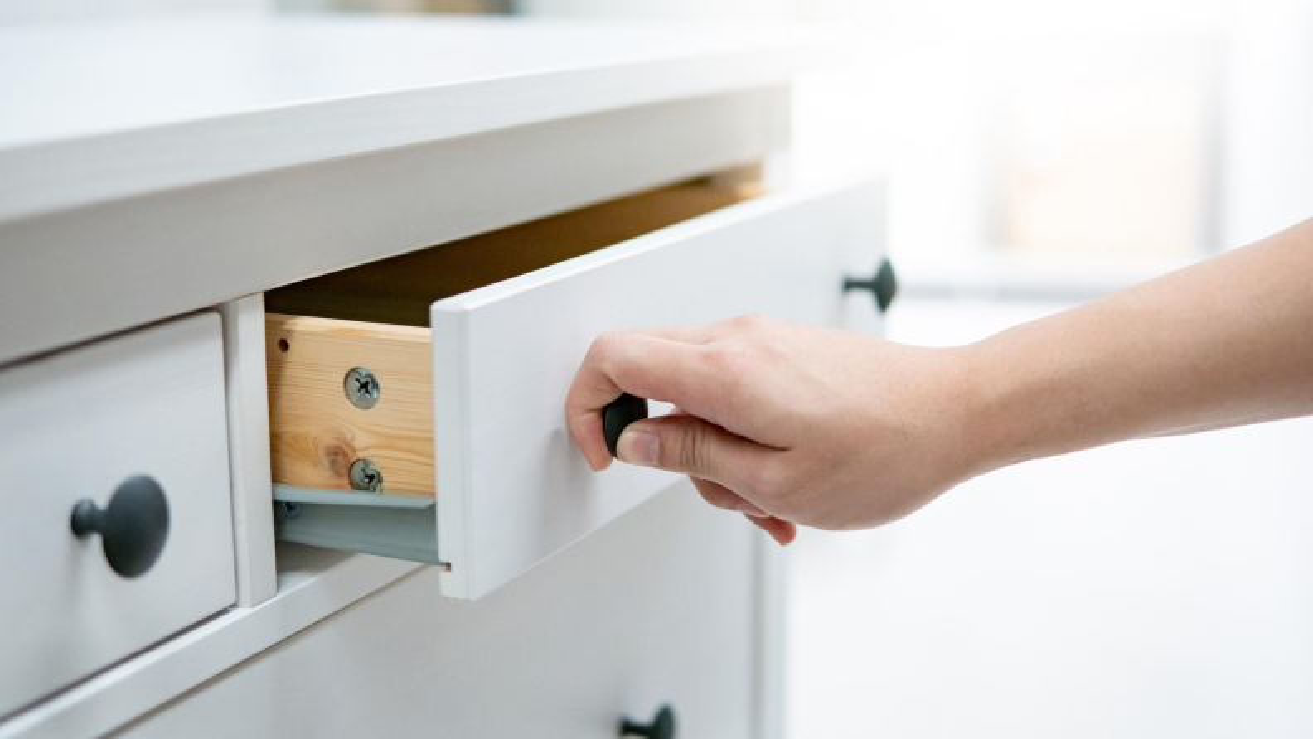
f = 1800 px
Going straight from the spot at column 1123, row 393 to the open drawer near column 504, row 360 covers 363 mm.
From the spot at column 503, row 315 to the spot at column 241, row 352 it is 141 mm.
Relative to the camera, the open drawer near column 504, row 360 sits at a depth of 909 mm.
